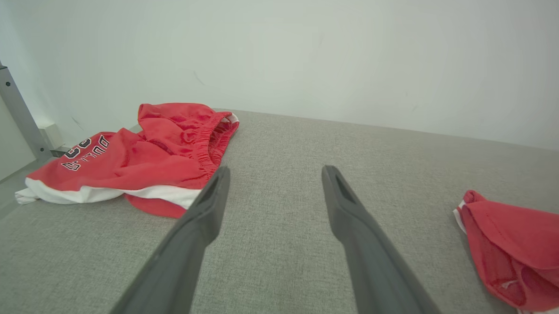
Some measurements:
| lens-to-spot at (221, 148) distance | 321mm |
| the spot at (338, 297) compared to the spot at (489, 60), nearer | The spot at (338, 297) |
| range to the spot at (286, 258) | 197mm |
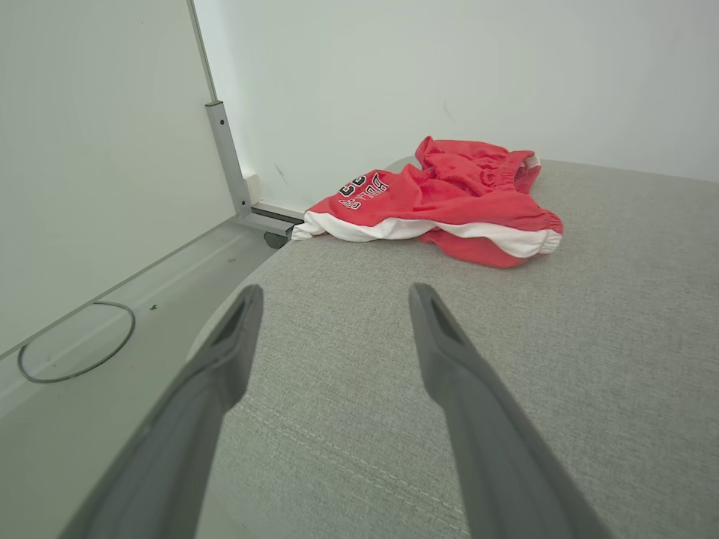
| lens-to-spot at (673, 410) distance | 211mm |
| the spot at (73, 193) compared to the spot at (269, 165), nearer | The spot at (73, 193) |
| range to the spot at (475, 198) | 306mm |
